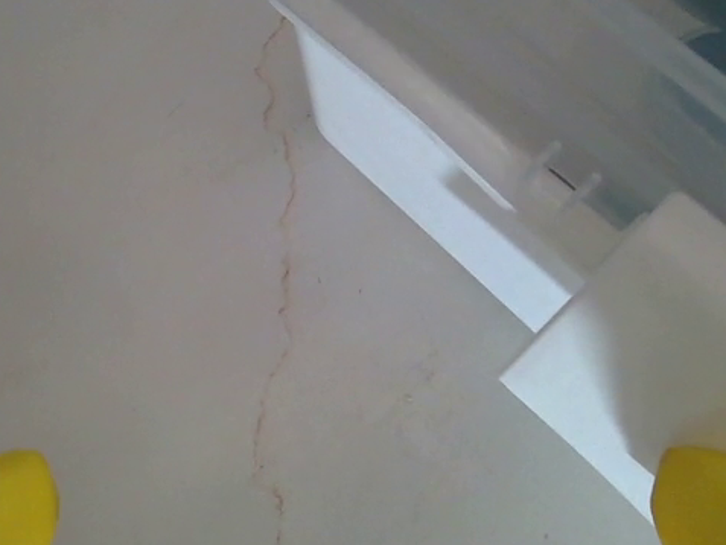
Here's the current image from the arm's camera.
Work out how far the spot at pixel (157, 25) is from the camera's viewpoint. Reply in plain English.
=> Approximately 8.2 inches.
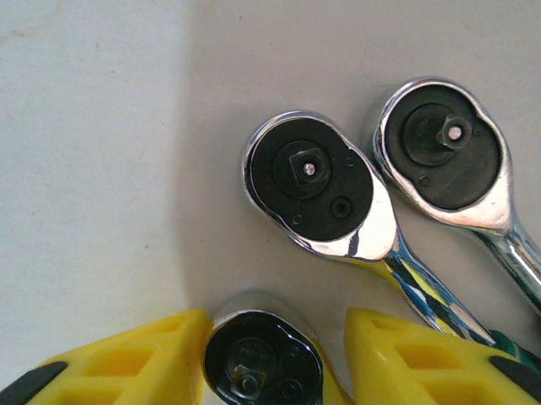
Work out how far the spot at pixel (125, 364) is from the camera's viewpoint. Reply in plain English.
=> Approximately 2.8 inches.
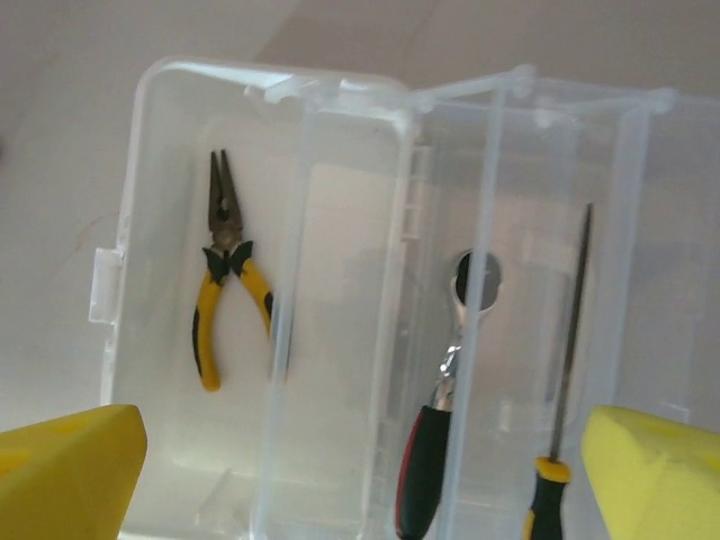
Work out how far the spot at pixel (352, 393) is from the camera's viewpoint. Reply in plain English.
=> Approximately 11.9 inches.
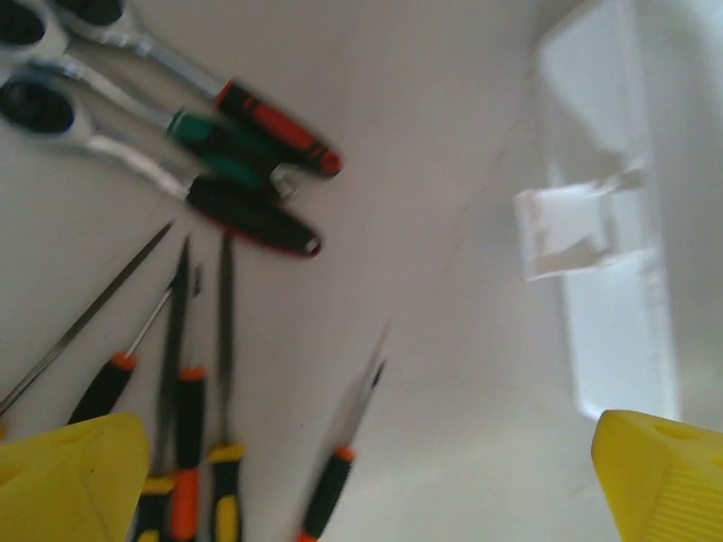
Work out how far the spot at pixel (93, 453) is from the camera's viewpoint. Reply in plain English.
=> Approximately 3.1 inches.
